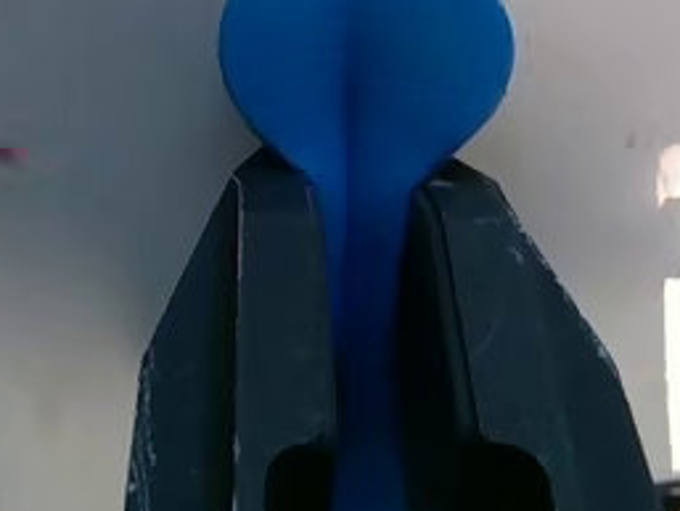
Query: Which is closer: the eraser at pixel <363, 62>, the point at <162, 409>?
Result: the point at <162, 409>
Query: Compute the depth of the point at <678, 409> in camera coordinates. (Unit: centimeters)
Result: 15.5 centimeters
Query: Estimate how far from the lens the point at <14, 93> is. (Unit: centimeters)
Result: 13.0 centimeters
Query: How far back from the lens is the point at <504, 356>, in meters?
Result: 0.090 meters
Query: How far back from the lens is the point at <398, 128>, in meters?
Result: 0.112 meters
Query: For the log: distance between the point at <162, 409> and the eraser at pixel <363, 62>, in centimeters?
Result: 4.6 centimeters
